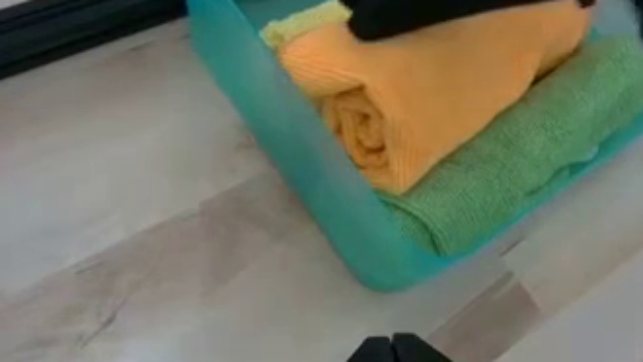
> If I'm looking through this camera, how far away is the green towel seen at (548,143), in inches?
11.1 inches
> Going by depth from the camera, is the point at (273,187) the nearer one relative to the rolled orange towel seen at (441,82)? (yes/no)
No
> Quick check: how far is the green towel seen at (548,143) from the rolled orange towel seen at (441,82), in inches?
2.5 inches
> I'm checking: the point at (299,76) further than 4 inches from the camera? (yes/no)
Yes
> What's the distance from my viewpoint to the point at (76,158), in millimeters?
284 millimeters
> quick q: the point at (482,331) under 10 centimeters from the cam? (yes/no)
No
